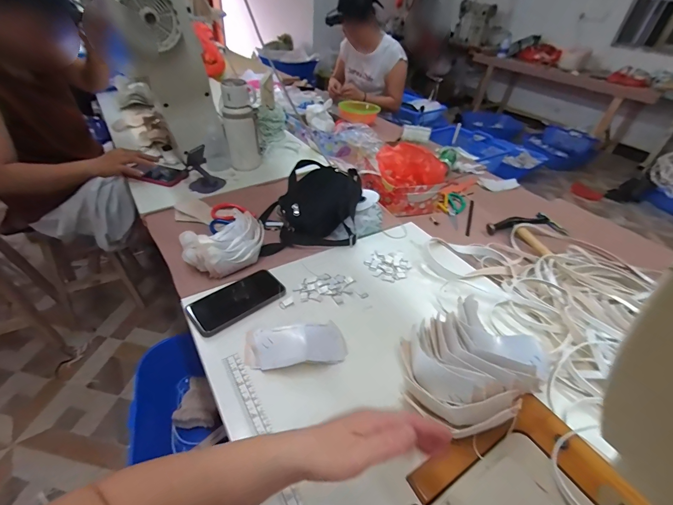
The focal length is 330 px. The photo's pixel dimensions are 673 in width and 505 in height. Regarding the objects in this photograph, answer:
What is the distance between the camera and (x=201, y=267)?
2.119ft

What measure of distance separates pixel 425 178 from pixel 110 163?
822mm

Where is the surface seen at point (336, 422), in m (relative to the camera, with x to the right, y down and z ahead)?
(0.000, 0.158, 0.303)

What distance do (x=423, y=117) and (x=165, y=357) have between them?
1.882 metres

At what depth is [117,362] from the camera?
1.224m

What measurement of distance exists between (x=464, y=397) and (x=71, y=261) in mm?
1649

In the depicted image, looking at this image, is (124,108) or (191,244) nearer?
(191,244)

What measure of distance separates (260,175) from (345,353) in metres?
0.599

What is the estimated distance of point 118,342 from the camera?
4.250ft

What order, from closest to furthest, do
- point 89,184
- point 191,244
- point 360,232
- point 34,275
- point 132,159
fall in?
point 191,244 < point 360,232 < point 132,159 < point 89,184 < point 34,275

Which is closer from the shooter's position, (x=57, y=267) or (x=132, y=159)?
(x=132, y=159)

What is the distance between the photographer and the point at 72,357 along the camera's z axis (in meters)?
1.220

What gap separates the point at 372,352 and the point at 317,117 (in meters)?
0.991

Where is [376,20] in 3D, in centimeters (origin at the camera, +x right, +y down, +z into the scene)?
(18.9, -110.3, 155.5)

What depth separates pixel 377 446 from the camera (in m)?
0.276

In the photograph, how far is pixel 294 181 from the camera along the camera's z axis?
804 millimetres

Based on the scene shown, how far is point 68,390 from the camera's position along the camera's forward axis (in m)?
1.106

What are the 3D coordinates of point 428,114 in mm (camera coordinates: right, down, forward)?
(586, -876, 2079)

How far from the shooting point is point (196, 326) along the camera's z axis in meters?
0.513

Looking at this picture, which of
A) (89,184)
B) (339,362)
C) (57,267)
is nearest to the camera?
(339,362)

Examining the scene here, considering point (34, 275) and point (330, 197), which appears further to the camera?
point (34, 275)

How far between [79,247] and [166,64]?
2.969ft

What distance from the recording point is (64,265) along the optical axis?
4.667 ft
